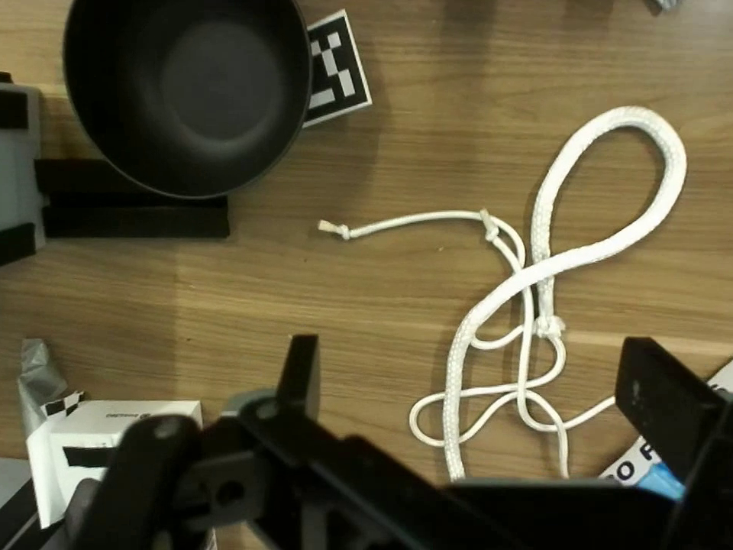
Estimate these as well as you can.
Question: Given 40 inches, is the point at x=268, y=139 nearer the camera than that? Answer in JSON.
Answer: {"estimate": true}

Question: I want to know how far the point at x=214, y=101 is from the camera. (Unit: inches) No need to be exact. Answer in JSON.
Answer: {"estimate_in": 18}

Question: Straight-line distance, the point at x=121, y=331 to the marker card at x=336, y=72? (Unit: inches) No need to be exact. Answer in JSON.
Answer: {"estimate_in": 12}

Question: Along the viewing direction, how far away is the marker card at x=336, y=72? (Unit: inches) No need to be exact. Answer in JSON.
Answer: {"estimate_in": 16}

Question: How far is the point at x=707, y=115 from where the picture was taken? (Unit: inches) No need to be exact. Answer in JSON.
Answer: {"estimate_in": 17}

